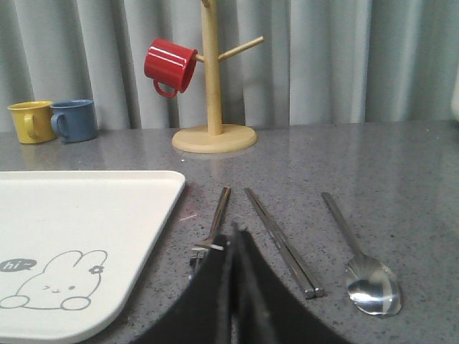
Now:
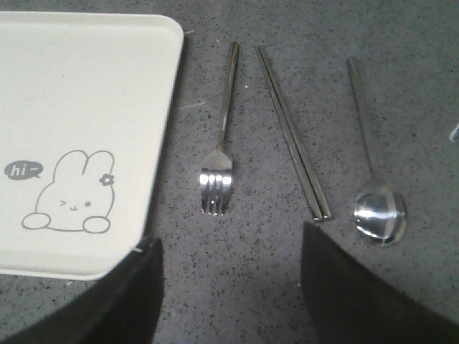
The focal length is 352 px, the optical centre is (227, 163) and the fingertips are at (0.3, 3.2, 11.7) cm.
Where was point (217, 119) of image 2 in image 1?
[209, 229]
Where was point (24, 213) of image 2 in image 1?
[4, 296]
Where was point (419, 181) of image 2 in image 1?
[407, 266]
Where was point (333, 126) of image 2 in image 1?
[315, 231]
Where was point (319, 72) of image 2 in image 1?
[299, 201]
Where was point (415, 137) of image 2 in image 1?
[394, 237]
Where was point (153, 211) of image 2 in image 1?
[137, 293]
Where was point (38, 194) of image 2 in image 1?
[24, 282]
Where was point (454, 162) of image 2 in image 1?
[436, 252]
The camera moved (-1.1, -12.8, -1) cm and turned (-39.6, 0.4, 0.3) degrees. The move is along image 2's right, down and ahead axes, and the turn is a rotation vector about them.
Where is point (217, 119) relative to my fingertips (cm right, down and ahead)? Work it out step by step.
In image 1: (209, 229)
Lens distortion: small
Corrected for the turn = (209, 229) rotated by (39.6, -0.4, -0.3) degrees = (204, -32)
Shift in y = -32 − 119 = -151 px
Pixels from centre = -32 − 163 = -195 px
Depth = (focal length × move down − pixels from centre × move ahead) / shift = (352 × (-12.8) − (-195) × (-1)) / (-151) = (-4505.6 − 195) / (-151) = -4700.6 / (-151) = 31.1 cm
Right of the camera = (x − centre x) × depth / focal length = (217 − 227) × 31.1 / 352 = -0.9 cm
Down from the camera = (y − centre y) × depth / focal length = (119 − 163) × 31.1 / 352 = -3.9 cm
From the fingertips = (right, down, depth) − fingertips = (-0.9, -3.9, 31.1) − (0.3, 3.2, 11.7) = (-1.2, -7.1, 19.4) cm
Would closing now pinch that exact spot? no
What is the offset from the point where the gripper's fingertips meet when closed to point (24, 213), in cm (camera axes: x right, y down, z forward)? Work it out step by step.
In image 1: (4, 296)
Lens distortion: small
Corrected for the turn = (4, 296) rotated by (39.6, -0.4, -0.3) degrees = (3, 44)
Shift in y = 44 − 213 = -169 px
Pixels from centre = 44 − 163 = -119 px
Depth = (focal length × move down − pixels from centre × move ahead) / shift = (352 × (-12.8) − (-119) × (-1)) / (-169) = (-4505.6 − 119) / (-169) = -4624.6 / (-169) = 27.4 cm
Right of the camera ≈ -15.6 cm
Down from the camera ≈ 3.9 cm
From the fingertips = (right, down, depth) − fingertips = (-15.6, 3.9, 27.4) − (0.3, 3.2, 11.7) = (-15.9, 0.7, 15.7) cm
Would closing now pinch that exact spot? no
